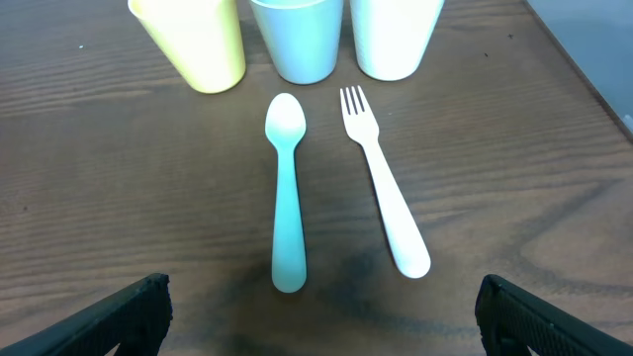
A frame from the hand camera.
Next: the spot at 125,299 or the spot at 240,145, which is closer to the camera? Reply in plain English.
Weighing the spot at 125,299 against the spot at 240,145 for camera distance, the nearer is the spot at 125,299.

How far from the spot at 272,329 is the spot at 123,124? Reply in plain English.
A straight line from the spot at 123,124 to the spot at 272,329 would be 8.9 inches long.

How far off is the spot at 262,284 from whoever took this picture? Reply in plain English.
Measured from the camera, the spot at 262,284 is 8.2 inches away.

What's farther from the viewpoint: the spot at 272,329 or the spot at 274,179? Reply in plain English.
Checking the spot at 272,329 against the spot at 274,179, the farther from the camera turns out to be the spot at 274,179.

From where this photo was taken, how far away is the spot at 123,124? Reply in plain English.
Measured from the camera, the spot at 123,124 is 11.3 inches away.

